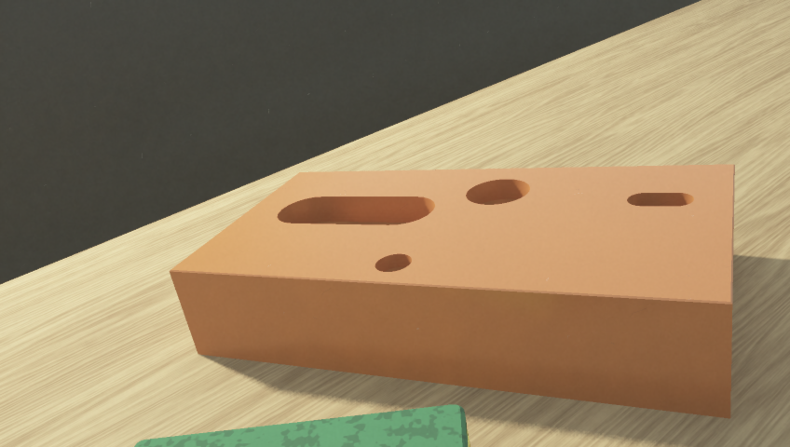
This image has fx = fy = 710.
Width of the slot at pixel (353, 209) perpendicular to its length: 1.1 in
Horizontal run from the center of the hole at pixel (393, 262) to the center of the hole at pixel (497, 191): 2.7 in
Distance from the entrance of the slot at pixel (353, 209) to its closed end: 0.5 in
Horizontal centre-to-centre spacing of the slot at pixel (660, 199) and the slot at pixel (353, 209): 5.0 in
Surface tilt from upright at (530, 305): 0 deg
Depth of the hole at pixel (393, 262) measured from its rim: 0.2 in
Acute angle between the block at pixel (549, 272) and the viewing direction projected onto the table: 62 deg
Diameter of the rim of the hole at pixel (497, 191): 1.1 in
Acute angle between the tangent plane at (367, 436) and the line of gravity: 90 deg
